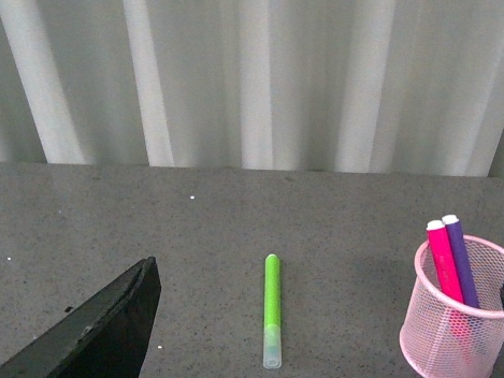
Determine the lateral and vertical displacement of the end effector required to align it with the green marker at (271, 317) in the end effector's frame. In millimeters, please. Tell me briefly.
Go 24mm left and 241mm down.
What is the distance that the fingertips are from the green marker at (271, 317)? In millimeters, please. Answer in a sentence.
Right now, the green marker at (271, 317) is 322mm from the gripper tips.
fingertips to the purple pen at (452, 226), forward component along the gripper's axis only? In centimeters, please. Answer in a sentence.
To be level with the purple pen at (452, 226), the gripper must still advance 19.2cm.
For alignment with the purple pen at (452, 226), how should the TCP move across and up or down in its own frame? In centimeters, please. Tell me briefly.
Go 11.9cm right and 12.1cm down.
